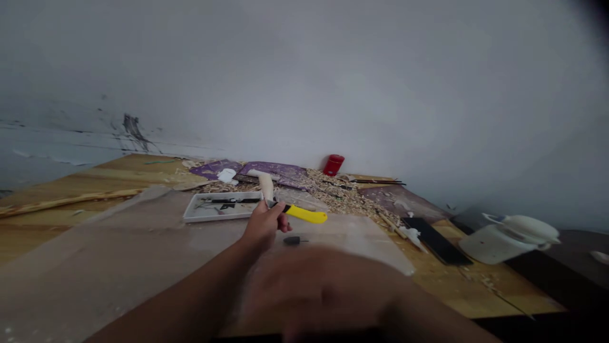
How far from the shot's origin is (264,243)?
227mm

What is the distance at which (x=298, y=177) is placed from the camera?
1.989 feet

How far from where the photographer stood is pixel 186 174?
0.530 metres

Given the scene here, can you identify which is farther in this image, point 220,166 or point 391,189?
point 391,189

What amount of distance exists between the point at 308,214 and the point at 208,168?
46.9 centimetres

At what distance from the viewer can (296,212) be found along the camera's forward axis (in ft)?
1.051

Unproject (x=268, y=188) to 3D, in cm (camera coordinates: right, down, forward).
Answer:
(-6.4, 4.9, 30.4)

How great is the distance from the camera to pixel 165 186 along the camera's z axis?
0.429 metres

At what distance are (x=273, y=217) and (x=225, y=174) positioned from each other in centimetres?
34.4

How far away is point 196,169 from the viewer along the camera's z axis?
0.568 m

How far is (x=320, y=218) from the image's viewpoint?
1.179ft

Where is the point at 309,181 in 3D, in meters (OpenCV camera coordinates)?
(0.039, 0.062, 0.588)

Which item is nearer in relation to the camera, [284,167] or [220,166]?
[220,166]

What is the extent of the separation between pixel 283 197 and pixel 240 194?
0.132 meters

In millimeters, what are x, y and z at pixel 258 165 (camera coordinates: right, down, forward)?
(-177, -25, 640)

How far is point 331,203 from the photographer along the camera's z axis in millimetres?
494

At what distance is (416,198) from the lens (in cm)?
63.3

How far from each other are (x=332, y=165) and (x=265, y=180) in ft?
1.390

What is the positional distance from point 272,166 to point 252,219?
16.80 inches

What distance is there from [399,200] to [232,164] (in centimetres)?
71.3
